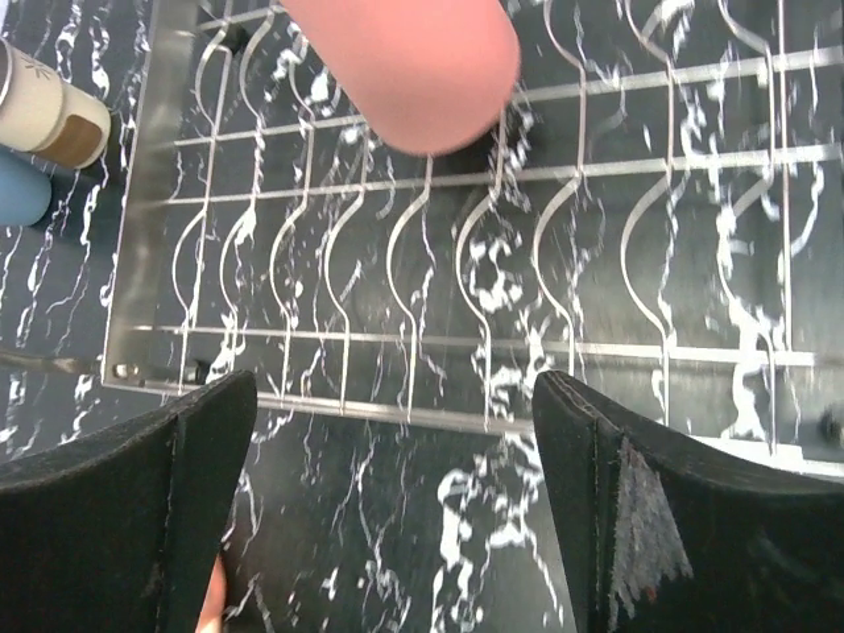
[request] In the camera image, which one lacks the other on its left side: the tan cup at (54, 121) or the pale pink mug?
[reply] The tan cup.
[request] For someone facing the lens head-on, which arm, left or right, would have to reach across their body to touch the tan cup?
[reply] Left.
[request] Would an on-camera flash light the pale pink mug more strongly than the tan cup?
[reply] Yes.
